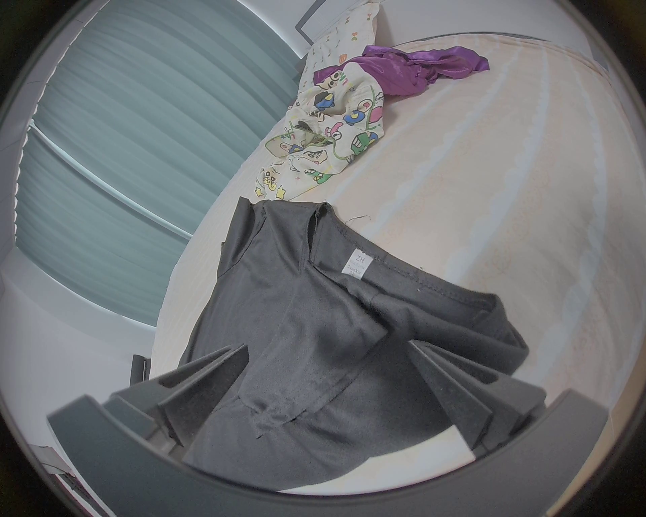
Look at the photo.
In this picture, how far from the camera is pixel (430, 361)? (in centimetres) Estimated at 6.4 centimetres.
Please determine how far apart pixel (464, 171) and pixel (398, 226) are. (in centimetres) My estimate is 7.9 centimetres.
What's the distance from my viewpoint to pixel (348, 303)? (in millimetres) About 129 millimetres.
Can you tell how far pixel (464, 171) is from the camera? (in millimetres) That's 114 millimetres.
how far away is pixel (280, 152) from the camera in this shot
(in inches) 11.8 inches.
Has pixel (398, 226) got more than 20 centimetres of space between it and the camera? no
